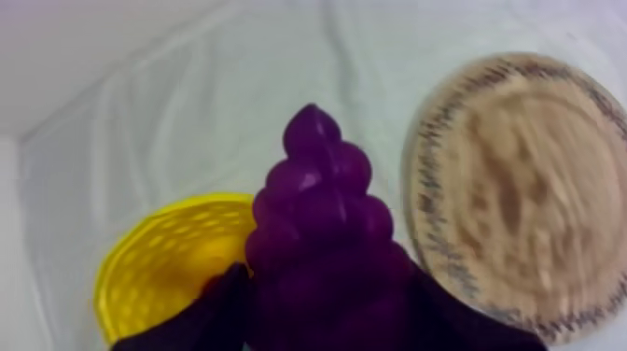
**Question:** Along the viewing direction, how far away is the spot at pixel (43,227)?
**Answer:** Maybe 45.0 cm.

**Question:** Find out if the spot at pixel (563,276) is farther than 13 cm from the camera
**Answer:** Yes.

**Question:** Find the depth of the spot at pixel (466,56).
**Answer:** Its depth is about 39.8 cm.

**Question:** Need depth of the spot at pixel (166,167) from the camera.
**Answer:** Depth: 43.0 cm.

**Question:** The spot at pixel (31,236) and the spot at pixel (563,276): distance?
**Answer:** Roughly 74.2 cm.

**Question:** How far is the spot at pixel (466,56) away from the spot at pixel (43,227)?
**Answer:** About 65.8 cm, straight-line.

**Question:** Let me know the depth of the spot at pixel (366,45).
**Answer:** Somewhere near 42.3 cm.

